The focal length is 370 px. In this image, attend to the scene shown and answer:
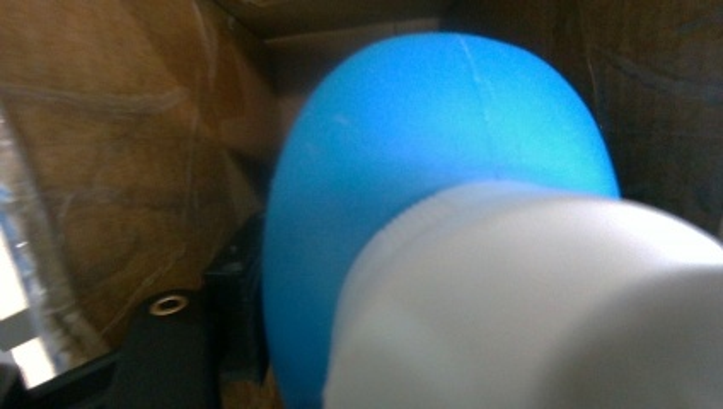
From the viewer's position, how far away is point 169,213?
8.0cm

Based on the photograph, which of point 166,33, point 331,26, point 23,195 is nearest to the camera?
point 23,195

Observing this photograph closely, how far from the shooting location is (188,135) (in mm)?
92

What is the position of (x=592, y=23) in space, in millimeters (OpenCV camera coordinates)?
(49, -39, 78)

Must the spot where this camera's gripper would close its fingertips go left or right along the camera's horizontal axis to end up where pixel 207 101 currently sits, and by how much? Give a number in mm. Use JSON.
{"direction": "left", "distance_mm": 53}

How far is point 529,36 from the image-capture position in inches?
4.12

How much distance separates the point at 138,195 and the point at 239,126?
0.203 ft

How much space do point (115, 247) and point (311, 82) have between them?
0.484 ft

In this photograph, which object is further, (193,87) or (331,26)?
(331,26)

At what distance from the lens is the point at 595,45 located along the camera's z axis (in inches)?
3.07

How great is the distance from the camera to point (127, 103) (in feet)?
0.231

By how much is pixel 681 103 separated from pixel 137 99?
0.098 metres

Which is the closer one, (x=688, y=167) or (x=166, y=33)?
(x=688, y=167)

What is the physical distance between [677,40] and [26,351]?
37.0 centimetres

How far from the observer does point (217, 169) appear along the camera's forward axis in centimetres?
10.6

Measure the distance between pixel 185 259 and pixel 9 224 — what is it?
3.3cm

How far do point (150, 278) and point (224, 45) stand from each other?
86 mm

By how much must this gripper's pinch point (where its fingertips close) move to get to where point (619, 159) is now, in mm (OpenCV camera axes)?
(38, -16, -45)

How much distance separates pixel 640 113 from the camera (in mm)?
68

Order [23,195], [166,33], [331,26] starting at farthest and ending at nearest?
[331,26]
[166,33]
[23,195]

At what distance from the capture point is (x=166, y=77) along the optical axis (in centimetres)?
8.5

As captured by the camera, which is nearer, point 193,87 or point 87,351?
point 87,351

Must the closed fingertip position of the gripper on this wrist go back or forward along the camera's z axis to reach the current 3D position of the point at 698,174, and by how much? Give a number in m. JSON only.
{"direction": "back", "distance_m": 0.056}

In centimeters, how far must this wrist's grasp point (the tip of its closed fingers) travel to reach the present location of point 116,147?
7.4

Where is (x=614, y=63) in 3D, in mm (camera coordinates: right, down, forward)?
(50, -28, 73)

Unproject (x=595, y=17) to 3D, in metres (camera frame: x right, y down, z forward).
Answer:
(0.049, -0.039, 0.077)

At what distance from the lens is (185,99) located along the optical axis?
0.092 metres
